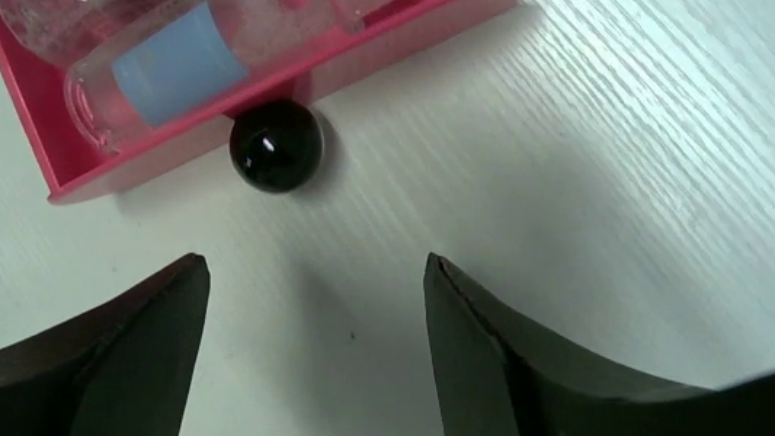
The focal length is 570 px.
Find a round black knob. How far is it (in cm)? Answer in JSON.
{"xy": [275, 141], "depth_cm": 16.9}
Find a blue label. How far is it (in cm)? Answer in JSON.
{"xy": [179, 69], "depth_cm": 16.2}
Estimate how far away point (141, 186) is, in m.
0.233
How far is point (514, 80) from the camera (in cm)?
17.5
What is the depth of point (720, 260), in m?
0.159
